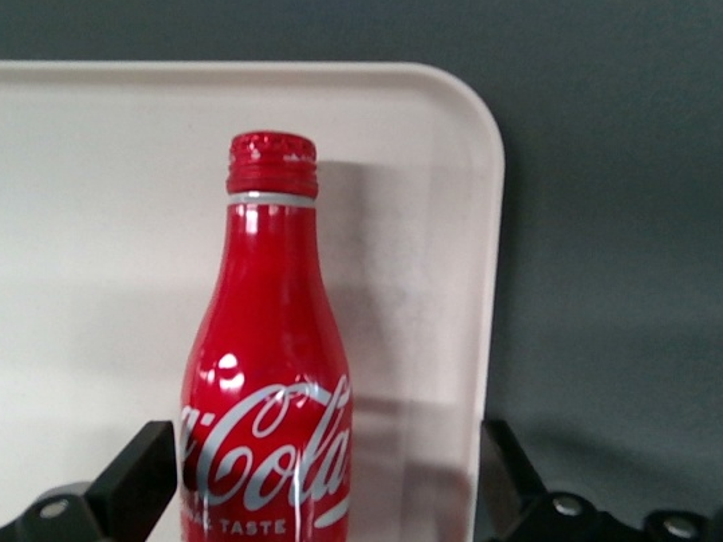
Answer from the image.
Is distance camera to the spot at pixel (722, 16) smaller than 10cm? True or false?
false

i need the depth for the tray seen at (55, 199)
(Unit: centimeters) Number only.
21

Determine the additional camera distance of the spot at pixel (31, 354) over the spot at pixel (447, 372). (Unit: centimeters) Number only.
3

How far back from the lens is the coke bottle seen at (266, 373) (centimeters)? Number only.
13

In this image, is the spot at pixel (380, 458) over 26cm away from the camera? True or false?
false

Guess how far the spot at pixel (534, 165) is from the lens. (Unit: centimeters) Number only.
18

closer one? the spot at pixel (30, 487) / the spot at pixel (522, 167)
spot at pixel (522, 167)

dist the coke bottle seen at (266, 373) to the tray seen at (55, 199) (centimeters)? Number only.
14

